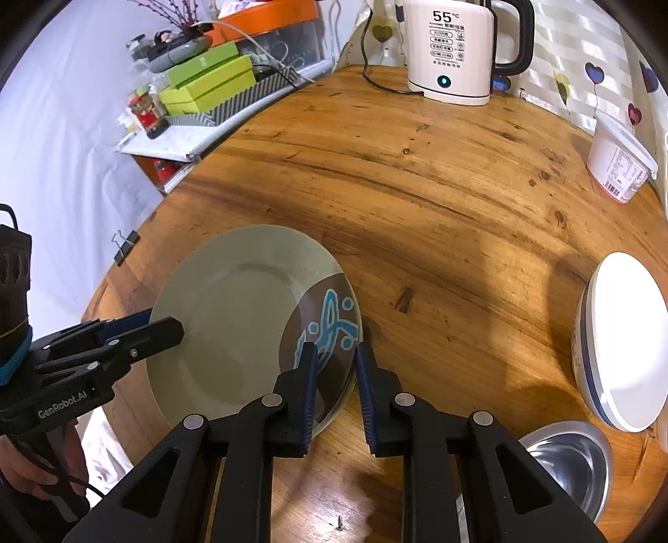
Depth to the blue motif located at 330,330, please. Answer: 13.3 centimetres
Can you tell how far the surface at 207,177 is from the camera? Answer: 28.7 centimetres
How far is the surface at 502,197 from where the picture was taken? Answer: 19.2 centimetres
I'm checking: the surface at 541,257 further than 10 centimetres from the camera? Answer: Yes
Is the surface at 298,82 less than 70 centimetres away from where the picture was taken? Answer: Yes
